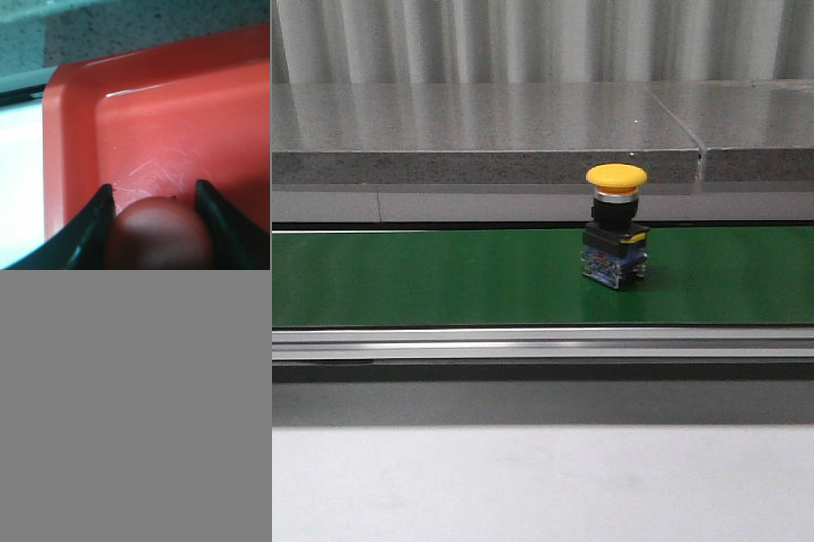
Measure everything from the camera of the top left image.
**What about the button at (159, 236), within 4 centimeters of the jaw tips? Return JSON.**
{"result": true}

